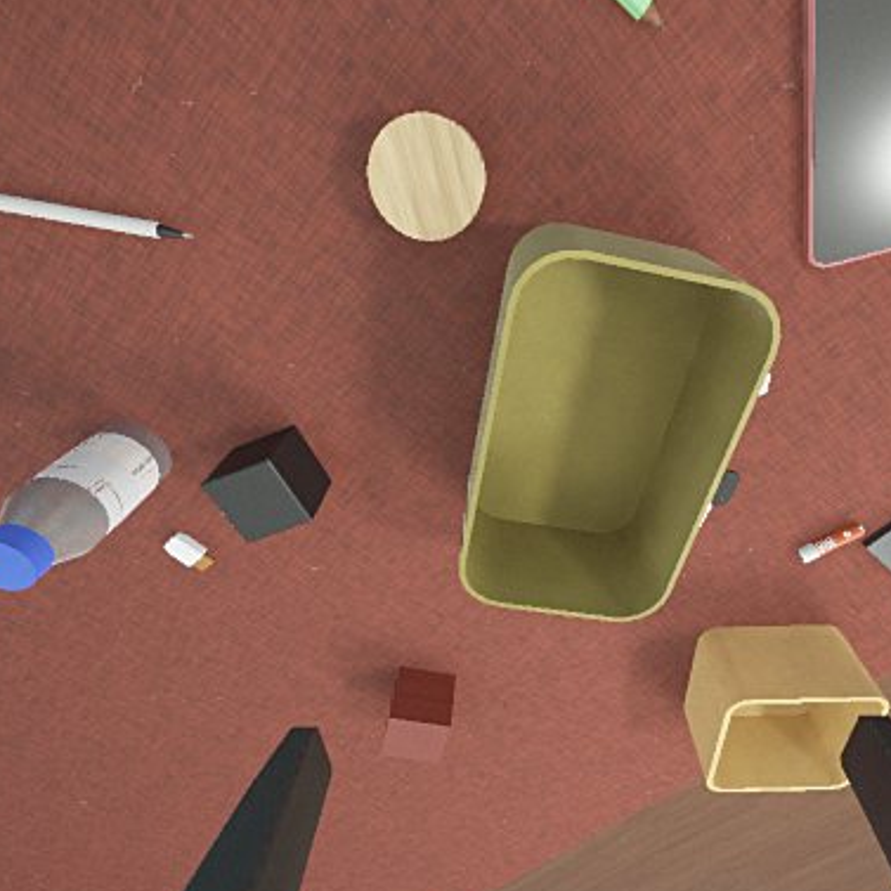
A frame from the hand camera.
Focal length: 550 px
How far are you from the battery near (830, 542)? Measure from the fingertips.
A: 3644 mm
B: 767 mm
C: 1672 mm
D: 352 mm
D: 352 mm
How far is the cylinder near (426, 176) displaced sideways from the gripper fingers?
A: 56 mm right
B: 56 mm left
B: 56 mm left
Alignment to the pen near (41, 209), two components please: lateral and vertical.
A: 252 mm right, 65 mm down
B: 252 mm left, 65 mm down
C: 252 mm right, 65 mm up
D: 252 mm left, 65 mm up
D: 252 mm left, 65 mm up
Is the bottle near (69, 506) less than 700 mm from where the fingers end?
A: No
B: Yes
B: Yes
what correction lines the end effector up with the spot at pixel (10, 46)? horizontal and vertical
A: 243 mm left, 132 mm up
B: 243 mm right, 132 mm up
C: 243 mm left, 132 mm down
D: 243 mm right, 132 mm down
A: 243 mm left, 132 mm up
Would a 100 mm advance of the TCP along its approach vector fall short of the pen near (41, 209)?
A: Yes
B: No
A: Yes
